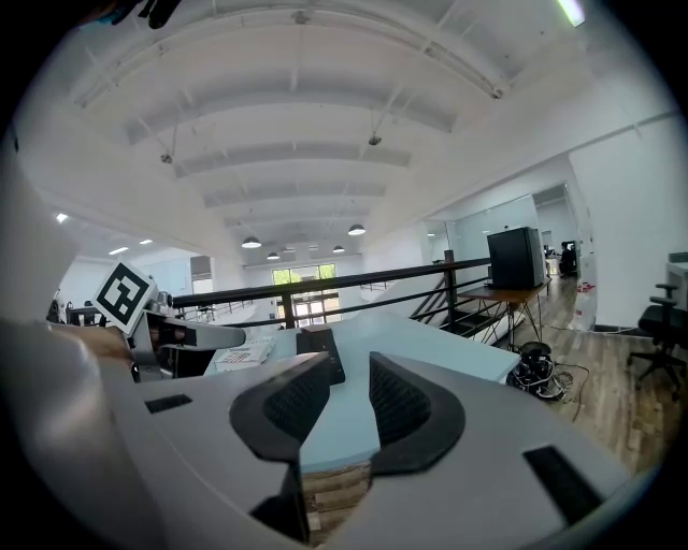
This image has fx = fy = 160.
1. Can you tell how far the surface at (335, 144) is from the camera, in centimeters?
295.8 centimeters
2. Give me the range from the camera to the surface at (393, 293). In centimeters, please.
281.4 centimeters
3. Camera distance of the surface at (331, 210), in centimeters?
547.5 centimeters
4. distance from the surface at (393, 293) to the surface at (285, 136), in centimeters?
368.7 centimeters
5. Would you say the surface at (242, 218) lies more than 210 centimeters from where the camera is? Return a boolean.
true
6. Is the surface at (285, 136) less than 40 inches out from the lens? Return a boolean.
false
